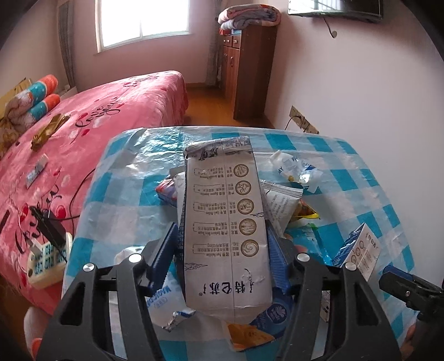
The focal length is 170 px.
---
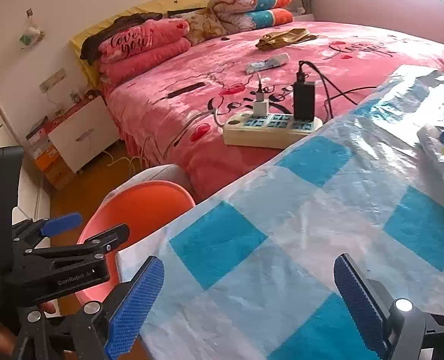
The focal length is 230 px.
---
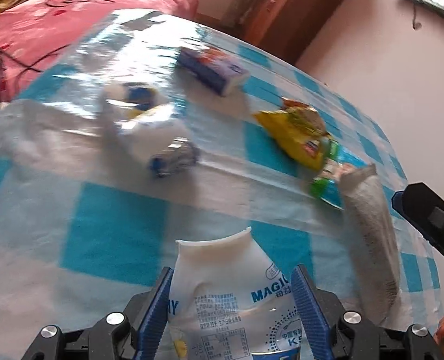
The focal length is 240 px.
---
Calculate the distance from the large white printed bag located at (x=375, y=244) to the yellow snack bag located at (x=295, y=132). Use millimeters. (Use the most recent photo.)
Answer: 125
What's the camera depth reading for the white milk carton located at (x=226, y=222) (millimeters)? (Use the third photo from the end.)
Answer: 106
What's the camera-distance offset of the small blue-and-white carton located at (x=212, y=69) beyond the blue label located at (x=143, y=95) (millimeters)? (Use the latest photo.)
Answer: 58
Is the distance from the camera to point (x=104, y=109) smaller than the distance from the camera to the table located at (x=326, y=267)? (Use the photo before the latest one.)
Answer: No.
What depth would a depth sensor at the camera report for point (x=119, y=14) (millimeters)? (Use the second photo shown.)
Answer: 1508
